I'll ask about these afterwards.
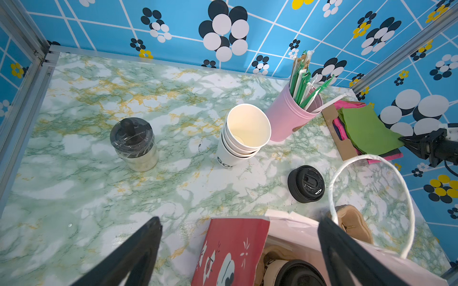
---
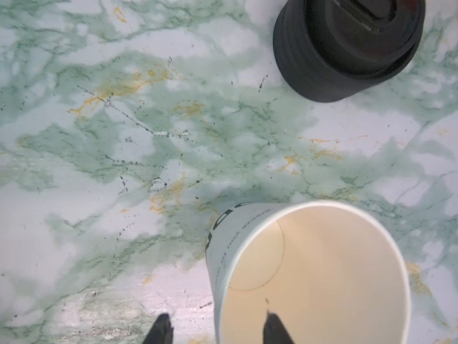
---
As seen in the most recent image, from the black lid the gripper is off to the left.
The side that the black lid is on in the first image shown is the right.
